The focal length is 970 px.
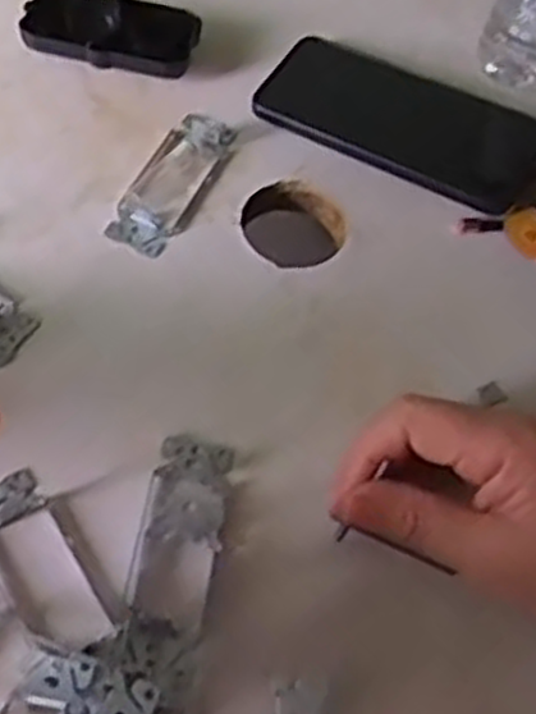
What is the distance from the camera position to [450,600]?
17.81 inches

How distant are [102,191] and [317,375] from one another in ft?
0.531

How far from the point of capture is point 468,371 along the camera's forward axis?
579mm

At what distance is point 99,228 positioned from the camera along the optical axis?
0.531 metres

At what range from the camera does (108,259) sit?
0.523 m

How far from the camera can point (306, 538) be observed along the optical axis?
0.465m

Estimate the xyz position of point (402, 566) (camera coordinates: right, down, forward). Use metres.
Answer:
(0.057, 0.089, 0.457)

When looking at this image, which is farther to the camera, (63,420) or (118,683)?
(63,420)

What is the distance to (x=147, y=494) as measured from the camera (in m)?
0.464

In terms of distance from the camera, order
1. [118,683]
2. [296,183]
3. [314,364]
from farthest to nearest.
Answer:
1. [296,183]
2. [314,364]
3. [118,683]

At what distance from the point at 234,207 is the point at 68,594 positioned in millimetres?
225

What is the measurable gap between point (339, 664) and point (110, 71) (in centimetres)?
35.8

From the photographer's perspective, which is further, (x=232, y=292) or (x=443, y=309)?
(x=443, y=309)

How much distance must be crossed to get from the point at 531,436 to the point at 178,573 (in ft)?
0.529

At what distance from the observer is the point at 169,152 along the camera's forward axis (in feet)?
1.808

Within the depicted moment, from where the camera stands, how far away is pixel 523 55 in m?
0.582

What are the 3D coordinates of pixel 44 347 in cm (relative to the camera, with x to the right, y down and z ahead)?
(-11.5, -0.5, 49.7)

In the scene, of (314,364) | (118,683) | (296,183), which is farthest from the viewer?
(296,183)

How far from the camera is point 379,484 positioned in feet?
1.413

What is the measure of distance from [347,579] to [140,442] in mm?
112

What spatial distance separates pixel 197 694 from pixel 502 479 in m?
0.153

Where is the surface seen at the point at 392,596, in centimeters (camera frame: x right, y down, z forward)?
(5.2, 10.1, 45.5)
